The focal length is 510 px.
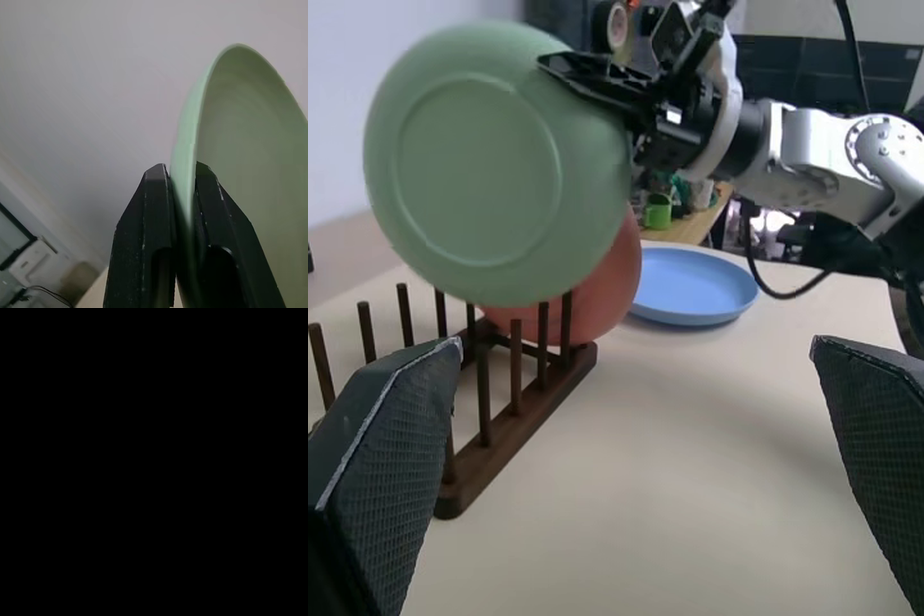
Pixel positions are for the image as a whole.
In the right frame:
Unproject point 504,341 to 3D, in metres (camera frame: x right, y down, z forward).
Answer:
(-0.104, 0.032, 0.471)

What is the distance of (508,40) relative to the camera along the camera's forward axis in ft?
0.94

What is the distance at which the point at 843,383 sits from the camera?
9.2 cm

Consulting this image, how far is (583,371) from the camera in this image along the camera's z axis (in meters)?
0.44

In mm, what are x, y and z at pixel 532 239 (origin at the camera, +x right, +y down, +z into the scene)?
(-51, -42, 310)

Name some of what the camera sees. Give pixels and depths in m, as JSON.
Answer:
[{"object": "blue plate", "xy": [689, 284], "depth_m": 0.648}]

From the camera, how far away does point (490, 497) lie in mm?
315

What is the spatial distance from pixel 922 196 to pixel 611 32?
91.5 centimetres

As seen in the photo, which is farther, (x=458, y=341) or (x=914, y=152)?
(x=914, y=152)

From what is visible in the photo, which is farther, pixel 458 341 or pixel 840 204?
pixel 840 204

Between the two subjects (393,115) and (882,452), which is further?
(393,115)

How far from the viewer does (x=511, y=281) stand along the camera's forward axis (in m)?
0.33

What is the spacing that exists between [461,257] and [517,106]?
10.2 cm

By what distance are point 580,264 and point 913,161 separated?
0.21 m

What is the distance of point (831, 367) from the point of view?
9.6 cm

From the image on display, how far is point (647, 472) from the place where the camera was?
347 millimetres

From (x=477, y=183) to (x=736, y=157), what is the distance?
158 mm

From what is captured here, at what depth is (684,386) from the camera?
1.470 feet
